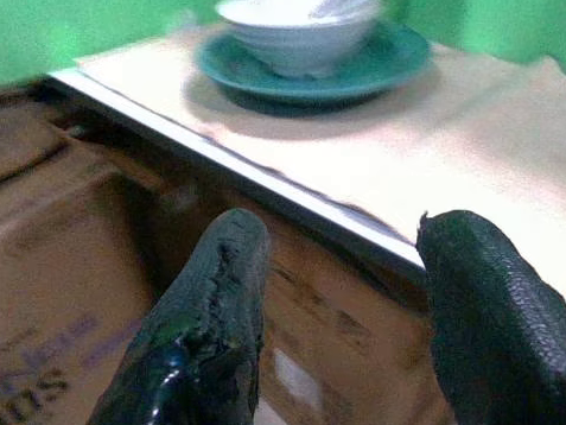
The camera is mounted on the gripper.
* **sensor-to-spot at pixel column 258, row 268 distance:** 3.6 inches
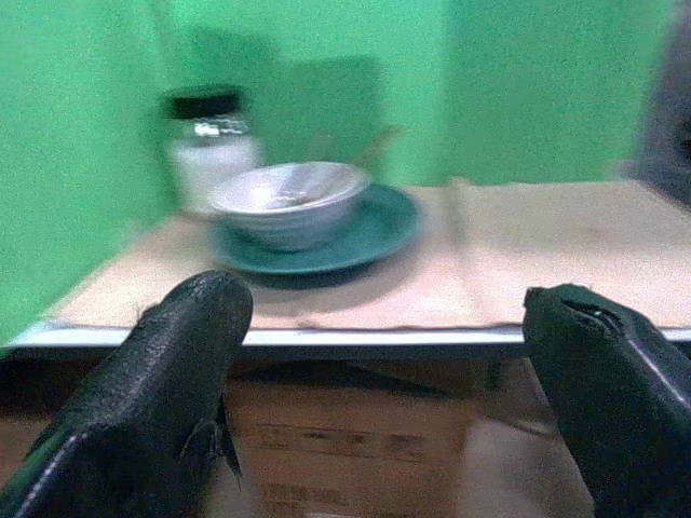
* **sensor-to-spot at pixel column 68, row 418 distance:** 2.2 inches
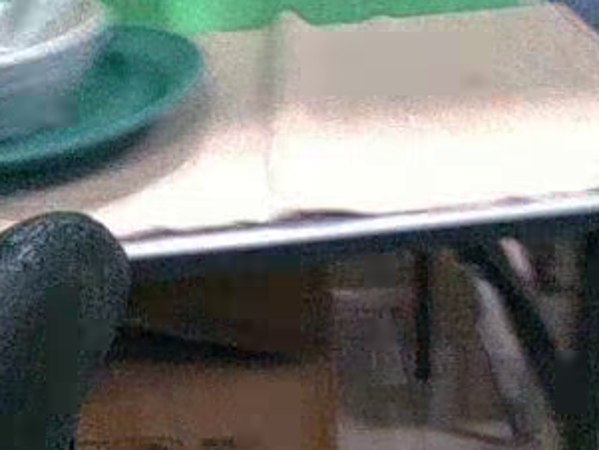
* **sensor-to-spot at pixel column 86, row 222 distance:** 3.7 inches
